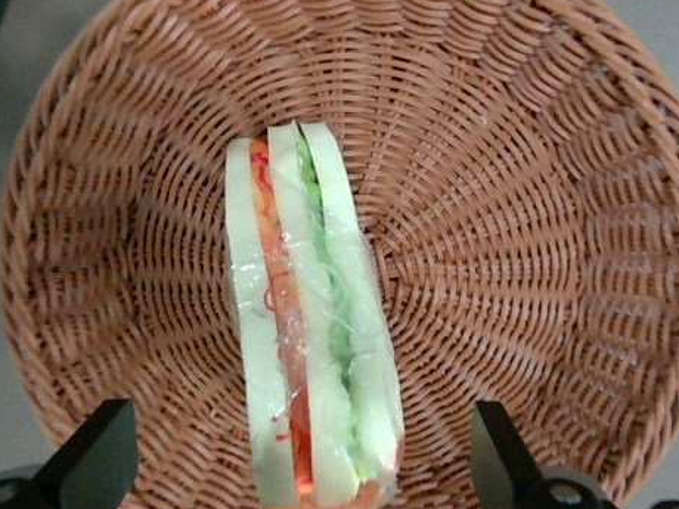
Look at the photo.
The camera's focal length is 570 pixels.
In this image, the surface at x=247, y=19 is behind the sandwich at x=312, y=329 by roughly 4 centimetres.
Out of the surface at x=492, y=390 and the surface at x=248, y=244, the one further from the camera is the surface at x=492, y=390.
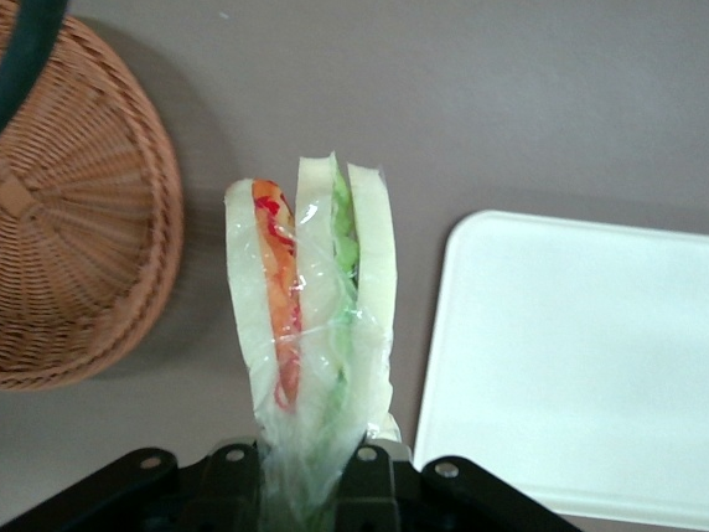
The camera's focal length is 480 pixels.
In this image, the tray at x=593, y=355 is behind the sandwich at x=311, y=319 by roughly 27 centimetres.
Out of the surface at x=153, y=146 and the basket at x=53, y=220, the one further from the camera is the basket at x=53, y=220.
